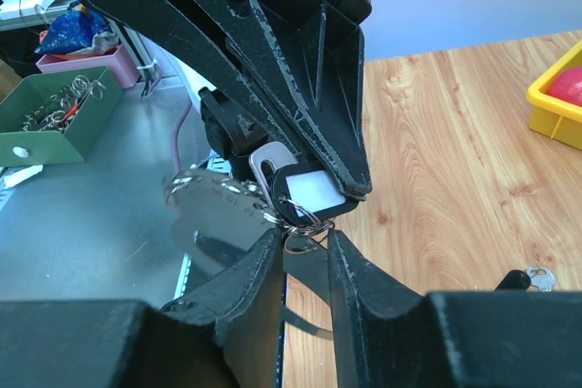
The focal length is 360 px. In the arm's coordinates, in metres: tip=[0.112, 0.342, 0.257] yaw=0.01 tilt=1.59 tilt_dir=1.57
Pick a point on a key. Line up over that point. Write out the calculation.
Key: at (542, 275)
Spot straight below the gripper: (340, 385)
Offset right in the picture: about 0.210 m
Offset up in the picture: about 0.091 m
Picture right, in the arm's axes = (cos(yaw), sin(yaw)) = (cos(0.01), sin(0.01)) = (1.000, 0.010)
Picture up, in the arm's axes = (-sin(yaw), cos(yaw)) = (-0.010, 1.000)
Move = offset right * picture right + offset up * picture up = 0.210 * (1.000, 0.010) + 0.091 * (-0.010, 1.000) = (0.209, 0.093) m
Target = tip + move = (0.112, 0.342) + (0.209, 0.093) = (0.321, 0.435) m
Distance to move = sqrt(0.209^2 + 0.093^2) = 0.229 m
Lined up to begin with (within 0.02 m)? 0.229 >= 0.02, so no
